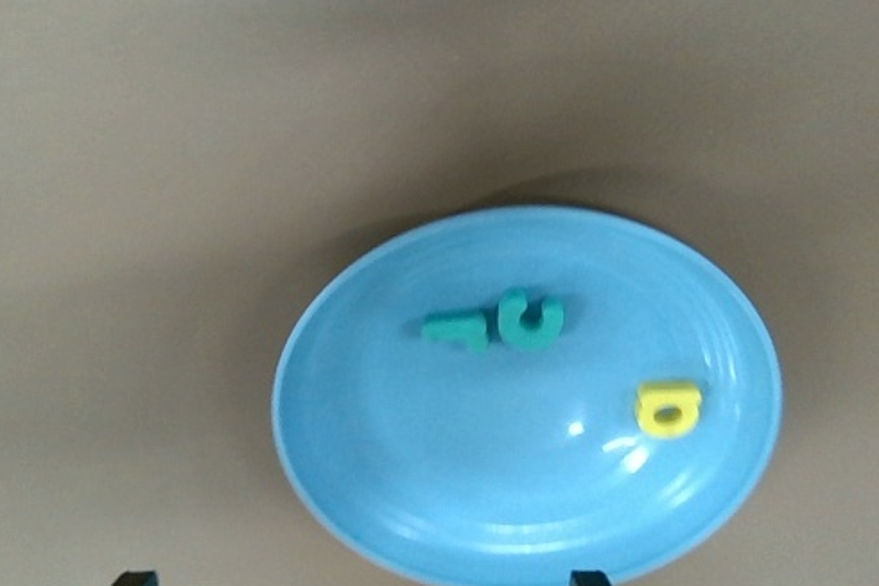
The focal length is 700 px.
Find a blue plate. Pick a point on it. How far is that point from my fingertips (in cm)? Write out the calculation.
Where the fingertips would meet: at (367, 585), depth ≈ 16.4 cm
Blue plate: at (490, 472), depth ≈ 31.3 cm
Forward = object depth - fingertip depth = 31.3 - 16.4 = 14.9 cm
Right of the fingertips ≈ 4.6 cm
Down from the fingertips ≈ 0.5 cm
Total distance = √(forward² + right² + down²) = √(14.9² + 4.6² + 0.5²) = 15.6 cm
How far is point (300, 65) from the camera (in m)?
0.23
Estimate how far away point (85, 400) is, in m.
0.31
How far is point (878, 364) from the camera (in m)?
0.28
